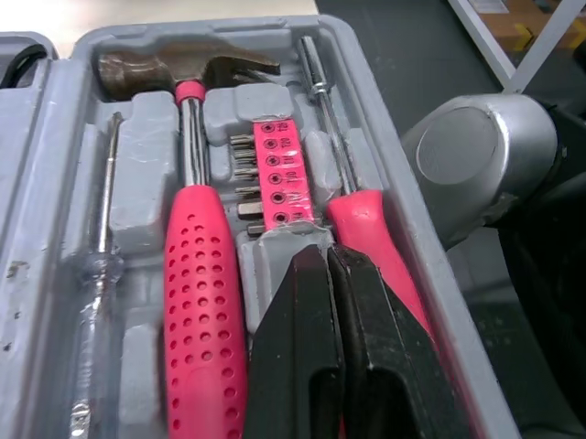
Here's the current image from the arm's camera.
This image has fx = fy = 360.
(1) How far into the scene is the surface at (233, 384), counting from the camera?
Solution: Roughly 0.086 m
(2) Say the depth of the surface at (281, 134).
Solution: Roughly 0.124 m
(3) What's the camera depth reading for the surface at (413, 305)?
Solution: Roughly 0.096 m
